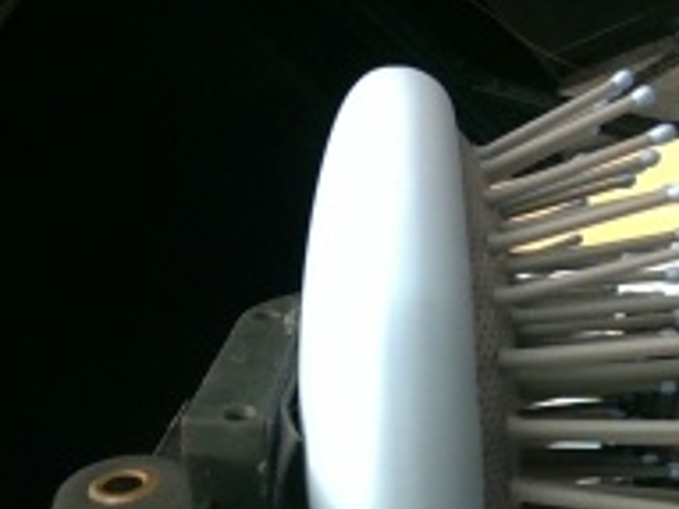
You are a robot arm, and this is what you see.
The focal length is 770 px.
the spot at (552,48) range from camera	165.0 cm
the spot at (37,382) range from camera	114.3 cm
the spot at (492,290) range from camera	8.5 cm
the spot at (207,94) range from camera	130.8 cm
the spot at (211,421) range from camera	7.6 cm
the spot at (407,371) range from camera	7.1 cm
sensor-to-spot at (645,69) distance	163.9 cm
